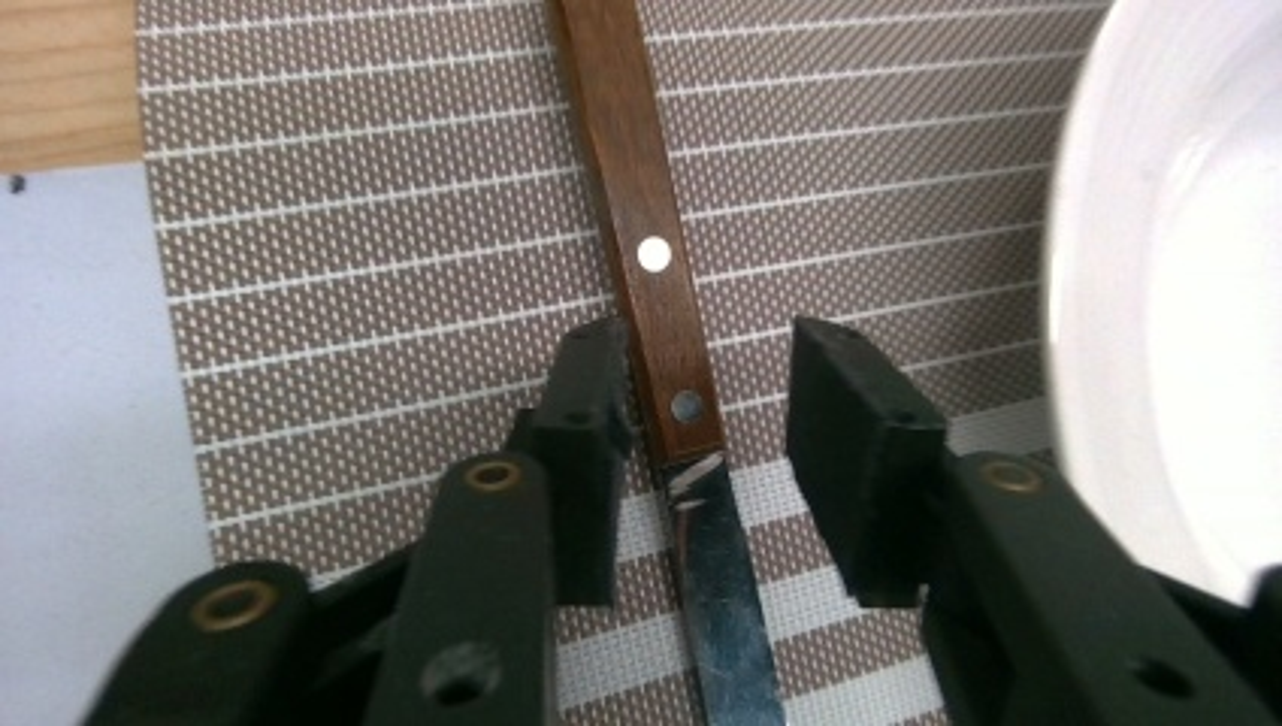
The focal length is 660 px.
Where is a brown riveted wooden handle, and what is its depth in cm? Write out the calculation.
Pixel: (615, 58)
Edges: (603, 233), (680, 215)
Apparent span = sqrt((680 - 603)**2 + (233 - 215)**2) = 79 px
Actual span ~ 1.4 cm
Distance from the camera = focal length * actual span / apparent span = 660 * 1.4 / 79 = 11.7 cm
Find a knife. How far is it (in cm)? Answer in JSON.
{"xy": [624, 113], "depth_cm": 11.8}
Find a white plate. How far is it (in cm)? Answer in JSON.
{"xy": [1171, 418], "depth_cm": 14.0}
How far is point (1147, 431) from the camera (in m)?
0.117
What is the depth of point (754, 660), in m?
0.120
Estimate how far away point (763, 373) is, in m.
0.130
